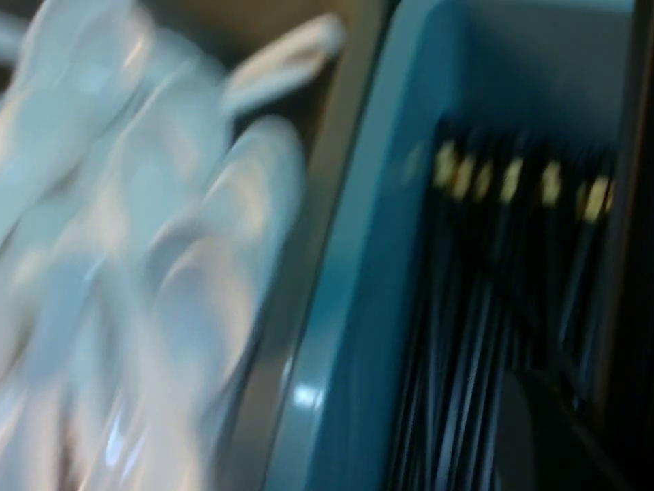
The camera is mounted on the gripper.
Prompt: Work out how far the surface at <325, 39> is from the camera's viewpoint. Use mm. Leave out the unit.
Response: 274

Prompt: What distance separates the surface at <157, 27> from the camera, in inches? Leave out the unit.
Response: 11.9

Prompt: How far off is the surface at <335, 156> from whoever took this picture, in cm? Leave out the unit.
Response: 24.4

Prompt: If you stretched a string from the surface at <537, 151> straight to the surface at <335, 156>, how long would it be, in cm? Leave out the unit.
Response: 11.9

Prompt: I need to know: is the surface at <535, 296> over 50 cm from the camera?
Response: no

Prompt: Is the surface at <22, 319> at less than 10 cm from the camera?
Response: no

